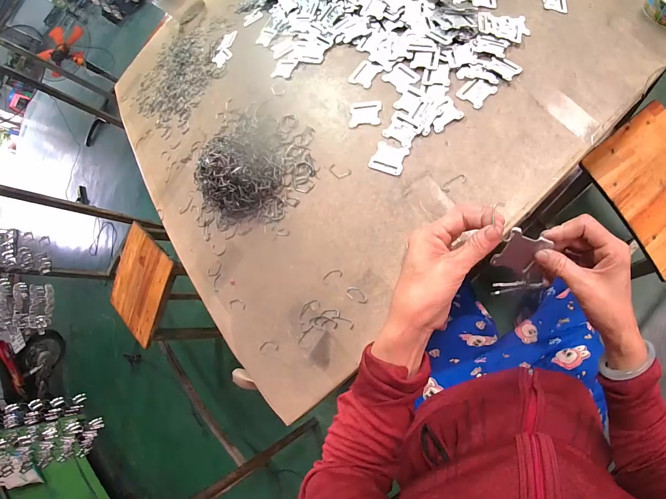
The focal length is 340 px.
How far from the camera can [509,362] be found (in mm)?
434

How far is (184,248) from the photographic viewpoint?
0.62 m

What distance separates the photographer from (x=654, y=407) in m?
0.19

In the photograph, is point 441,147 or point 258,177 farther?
point 258,177

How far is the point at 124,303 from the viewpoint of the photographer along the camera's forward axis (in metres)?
0.95

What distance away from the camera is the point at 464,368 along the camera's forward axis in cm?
46.6

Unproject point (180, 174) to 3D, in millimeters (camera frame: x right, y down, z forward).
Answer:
(-329, -162, 662)

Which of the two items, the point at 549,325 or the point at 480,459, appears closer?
the point at 480,459

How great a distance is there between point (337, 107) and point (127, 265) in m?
0.84

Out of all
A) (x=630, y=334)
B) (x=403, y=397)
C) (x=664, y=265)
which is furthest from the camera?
(x=664, y=265)

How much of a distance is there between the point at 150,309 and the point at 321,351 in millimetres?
671

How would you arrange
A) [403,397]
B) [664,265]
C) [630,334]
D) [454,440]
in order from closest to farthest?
[630,334] < [403,397] < [454,440] < [664,265]

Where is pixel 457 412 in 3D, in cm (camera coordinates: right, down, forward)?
(14.8, 20.1, 36.4)

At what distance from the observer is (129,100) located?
2.762ft

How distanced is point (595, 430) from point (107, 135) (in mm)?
3227

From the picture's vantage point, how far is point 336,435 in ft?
1.04

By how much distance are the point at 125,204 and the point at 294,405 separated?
2.24m

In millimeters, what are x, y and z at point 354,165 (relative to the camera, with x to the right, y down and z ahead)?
(29, -125, 500)

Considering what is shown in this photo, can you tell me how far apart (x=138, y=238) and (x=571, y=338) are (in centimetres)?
113.8

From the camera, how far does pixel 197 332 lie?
1064mm

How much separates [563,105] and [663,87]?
4.155ft

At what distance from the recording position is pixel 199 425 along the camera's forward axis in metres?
1.53

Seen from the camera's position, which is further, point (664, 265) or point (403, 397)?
point (664, 265)
